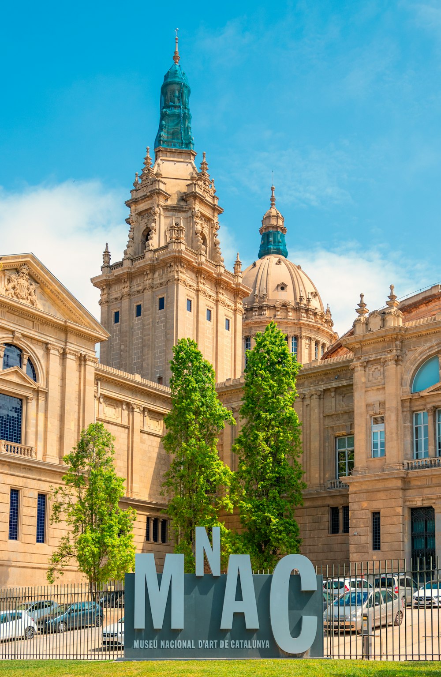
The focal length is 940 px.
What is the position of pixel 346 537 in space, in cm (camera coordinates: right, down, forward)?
(849, 1339, 6359)

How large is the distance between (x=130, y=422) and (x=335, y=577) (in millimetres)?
20947

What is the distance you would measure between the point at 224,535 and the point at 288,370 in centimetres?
1134

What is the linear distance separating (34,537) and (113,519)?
5.96 m

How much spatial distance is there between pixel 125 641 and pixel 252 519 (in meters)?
24.6

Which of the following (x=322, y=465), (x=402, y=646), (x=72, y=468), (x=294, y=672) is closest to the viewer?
(x=294, y=672)

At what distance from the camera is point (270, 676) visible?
27359mm

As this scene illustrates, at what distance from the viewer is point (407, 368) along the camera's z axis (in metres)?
59.3

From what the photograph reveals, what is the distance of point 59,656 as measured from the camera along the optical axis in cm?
3616

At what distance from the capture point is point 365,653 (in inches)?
1258

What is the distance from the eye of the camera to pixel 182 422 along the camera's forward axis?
2359 inches

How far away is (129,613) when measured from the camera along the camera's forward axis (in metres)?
33.0

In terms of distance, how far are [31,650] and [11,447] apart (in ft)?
65.5

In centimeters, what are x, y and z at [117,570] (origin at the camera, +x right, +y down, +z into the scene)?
(-559, 1265, 5141)

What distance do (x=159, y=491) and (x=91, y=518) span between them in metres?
16.3

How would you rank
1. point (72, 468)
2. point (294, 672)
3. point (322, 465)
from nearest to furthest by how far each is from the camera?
point (294, 672) < point (72, 468) < point (322, 465)

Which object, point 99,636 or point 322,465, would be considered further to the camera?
point 322,465

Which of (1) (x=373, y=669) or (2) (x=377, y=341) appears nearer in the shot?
(1) (x=373, y=669)

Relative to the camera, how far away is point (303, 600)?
32750 mm

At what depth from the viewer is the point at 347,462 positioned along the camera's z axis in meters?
65.8

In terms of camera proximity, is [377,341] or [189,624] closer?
[189,624]

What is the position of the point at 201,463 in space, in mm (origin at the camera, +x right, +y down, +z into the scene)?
(-1181, 7670, 58094)

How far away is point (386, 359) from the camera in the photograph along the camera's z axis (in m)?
60.0
